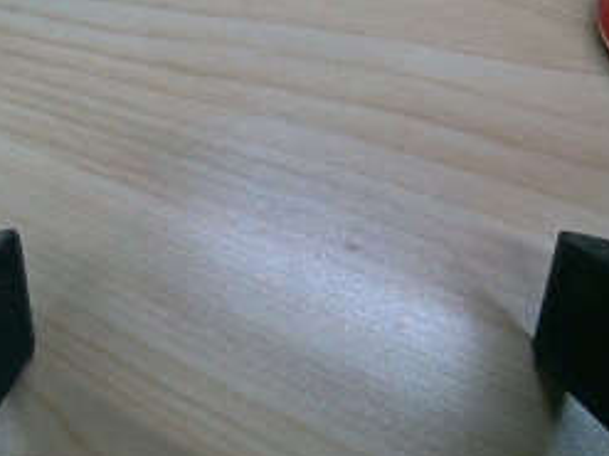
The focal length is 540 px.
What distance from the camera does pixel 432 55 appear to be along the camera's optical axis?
130 millimetres

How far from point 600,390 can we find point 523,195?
0.046 meters

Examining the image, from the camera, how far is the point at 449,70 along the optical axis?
0.421 feet

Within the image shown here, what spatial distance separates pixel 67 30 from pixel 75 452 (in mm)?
95

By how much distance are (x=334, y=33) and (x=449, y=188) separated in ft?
0.155

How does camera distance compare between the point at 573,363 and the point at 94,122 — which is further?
the point at 94,122

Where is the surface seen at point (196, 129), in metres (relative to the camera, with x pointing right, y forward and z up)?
(-0.024, 0.115, 0.021)

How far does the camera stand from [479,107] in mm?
124

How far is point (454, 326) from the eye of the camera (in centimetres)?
10.2

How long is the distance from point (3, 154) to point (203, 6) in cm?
6.0

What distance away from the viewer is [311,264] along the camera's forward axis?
10.4 cm

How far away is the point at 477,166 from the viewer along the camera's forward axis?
0.117 meters

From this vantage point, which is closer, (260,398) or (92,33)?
(260,398)

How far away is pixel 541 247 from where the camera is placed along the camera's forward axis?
0.363 ft

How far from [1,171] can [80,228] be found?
0.90 inches

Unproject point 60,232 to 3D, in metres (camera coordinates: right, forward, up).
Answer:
(-0.048, 0.101, -0.001)

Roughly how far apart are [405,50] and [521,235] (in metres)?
0.050

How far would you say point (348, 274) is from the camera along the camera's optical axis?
4.09 inches

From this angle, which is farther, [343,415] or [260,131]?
[260,131]

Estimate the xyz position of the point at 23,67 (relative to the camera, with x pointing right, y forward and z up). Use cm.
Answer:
(-6.5, 11.7, 3.7)

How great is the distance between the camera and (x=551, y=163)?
12.0 cm
